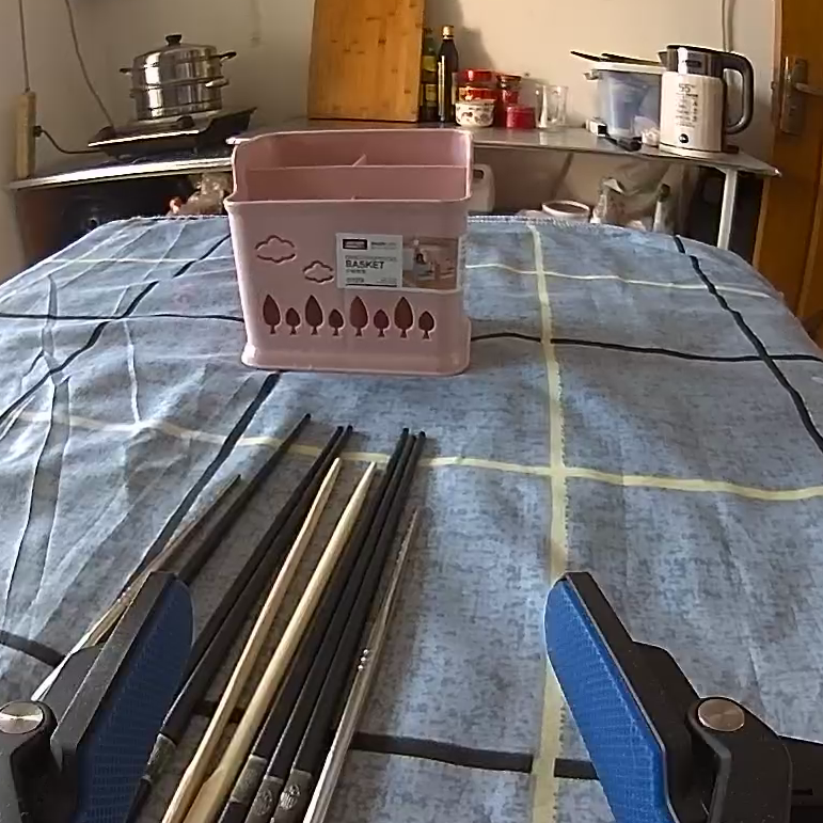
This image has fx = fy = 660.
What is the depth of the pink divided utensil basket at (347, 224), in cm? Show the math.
True span ≈ 13.9 cm
Opposite edges: (233, 249), (462, 251)
Span in the image = sqrt((462 - 233)^2 + (251 - 249)^2) = 229 px
Distance from the camera = focal length * true span / span in the image = 660 * 13.9 / 229 = 40.1 cm
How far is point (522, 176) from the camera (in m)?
1.677
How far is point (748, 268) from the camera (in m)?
0.588
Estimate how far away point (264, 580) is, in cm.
25.8
